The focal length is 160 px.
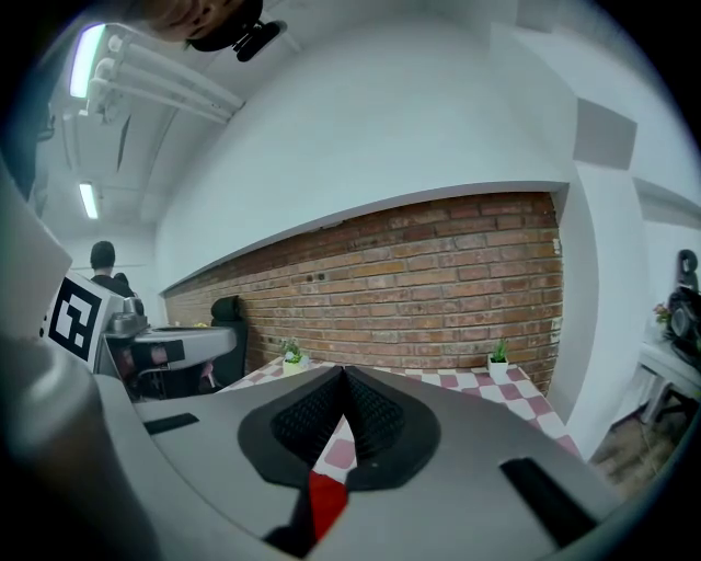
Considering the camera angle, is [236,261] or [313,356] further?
[236,261]

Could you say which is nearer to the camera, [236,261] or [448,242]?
[448,242]

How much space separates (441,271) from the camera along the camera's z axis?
22.71 inches

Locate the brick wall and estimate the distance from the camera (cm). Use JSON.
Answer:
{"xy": [438, 274], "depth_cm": 58.3}

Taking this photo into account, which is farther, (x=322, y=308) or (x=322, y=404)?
(x=322, y=308)

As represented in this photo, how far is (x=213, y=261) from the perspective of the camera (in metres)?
1.009

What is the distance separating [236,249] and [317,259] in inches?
20.45

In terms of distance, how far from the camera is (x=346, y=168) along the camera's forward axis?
1.810 ft

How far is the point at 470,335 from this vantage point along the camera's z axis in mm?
543

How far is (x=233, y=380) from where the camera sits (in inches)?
36.00

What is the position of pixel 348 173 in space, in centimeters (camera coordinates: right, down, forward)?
(1.2, -42.5, 55.0)

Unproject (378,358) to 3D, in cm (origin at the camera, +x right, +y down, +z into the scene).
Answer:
(14.9, 32.8, 70.8)

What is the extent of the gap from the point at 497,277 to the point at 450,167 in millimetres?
428

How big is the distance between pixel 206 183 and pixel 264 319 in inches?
51.96

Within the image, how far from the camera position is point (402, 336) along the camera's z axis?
0.658m

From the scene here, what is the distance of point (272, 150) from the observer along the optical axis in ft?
2.303

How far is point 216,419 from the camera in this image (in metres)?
0.039

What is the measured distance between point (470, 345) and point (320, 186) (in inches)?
34.48
